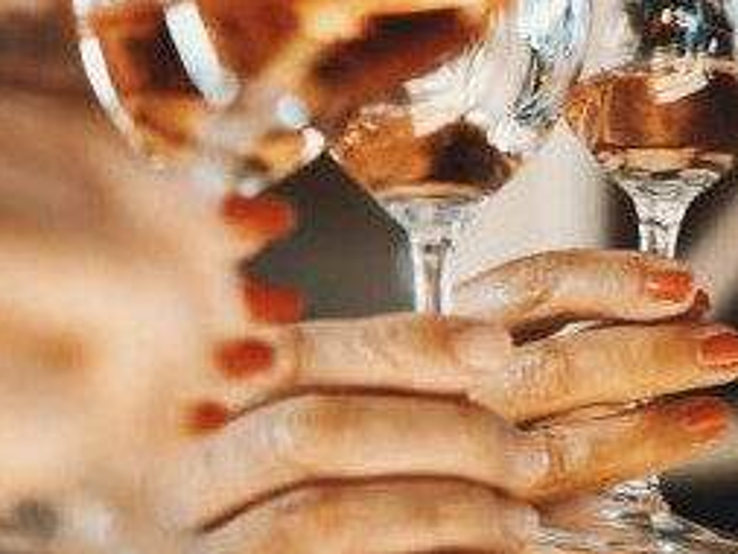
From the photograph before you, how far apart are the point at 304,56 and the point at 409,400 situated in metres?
0.10

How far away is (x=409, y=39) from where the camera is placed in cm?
44

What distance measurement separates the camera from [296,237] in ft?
4.45

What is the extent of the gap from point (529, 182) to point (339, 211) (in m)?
0.22

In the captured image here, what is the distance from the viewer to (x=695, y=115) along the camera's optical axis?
532 mm

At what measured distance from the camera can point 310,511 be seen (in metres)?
0.46

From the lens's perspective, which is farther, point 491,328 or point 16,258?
point 491,328

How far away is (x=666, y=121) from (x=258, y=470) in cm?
17

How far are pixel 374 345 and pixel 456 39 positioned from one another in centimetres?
9

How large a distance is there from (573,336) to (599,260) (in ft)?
0.09

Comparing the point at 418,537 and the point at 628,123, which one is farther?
the point at 628,123

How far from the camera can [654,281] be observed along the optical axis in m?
0.56

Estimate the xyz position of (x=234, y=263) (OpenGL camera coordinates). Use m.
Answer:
(-0.03, 0.00, -0.40)

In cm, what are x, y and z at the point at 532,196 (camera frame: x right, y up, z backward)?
(11, 6, -120)

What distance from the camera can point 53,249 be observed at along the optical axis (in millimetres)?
377

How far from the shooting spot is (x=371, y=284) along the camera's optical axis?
51.4 inches

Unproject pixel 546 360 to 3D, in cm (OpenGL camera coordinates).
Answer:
(6, -3, -56)

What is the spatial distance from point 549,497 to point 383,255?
2.43 feet

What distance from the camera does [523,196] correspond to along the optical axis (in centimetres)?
120

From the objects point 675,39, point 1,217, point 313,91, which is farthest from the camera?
point 675,39

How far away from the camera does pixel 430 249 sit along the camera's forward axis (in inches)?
20.7

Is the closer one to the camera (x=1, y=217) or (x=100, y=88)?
(x=1, y=217)

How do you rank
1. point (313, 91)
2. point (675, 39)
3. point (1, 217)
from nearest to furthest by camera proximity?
point (1, 217) → point (313, 91) → point (675, 39)
